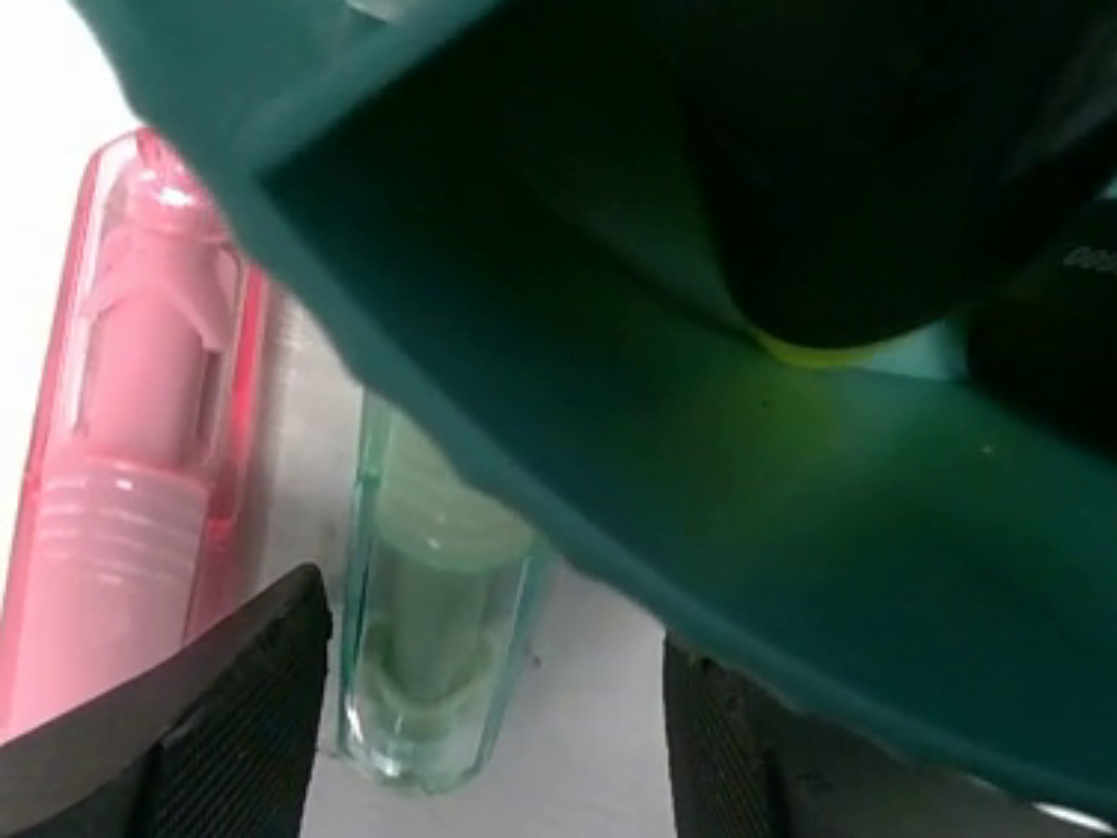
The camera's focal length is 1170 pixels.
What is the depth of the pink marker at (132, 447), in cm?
13.1
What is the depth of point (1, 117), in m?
0.128
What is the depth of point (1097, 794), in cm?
5.6
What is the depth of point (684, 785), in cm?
12.5
